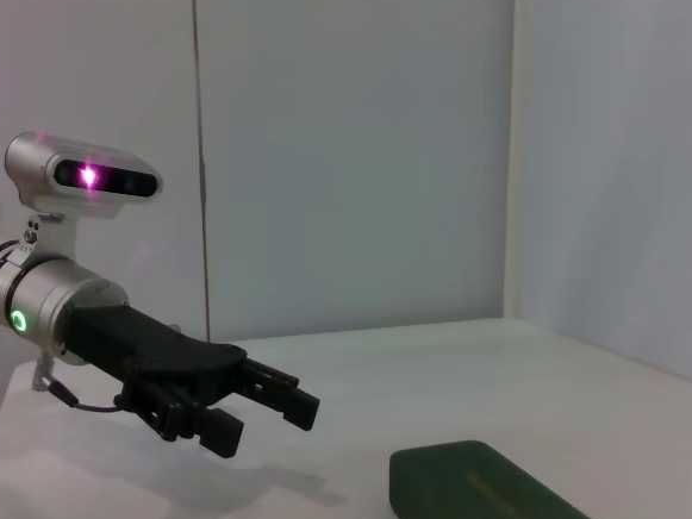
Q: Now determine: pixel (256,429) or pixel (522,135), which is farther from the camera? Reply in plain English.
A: It would be pixel (522,135).
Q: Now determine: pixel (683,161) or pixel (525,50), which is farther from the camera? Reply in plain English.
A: It would be pixel (525,50).
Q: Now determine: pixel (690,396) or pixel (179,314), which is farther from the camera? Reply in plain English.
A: It would be pixel (179,314).
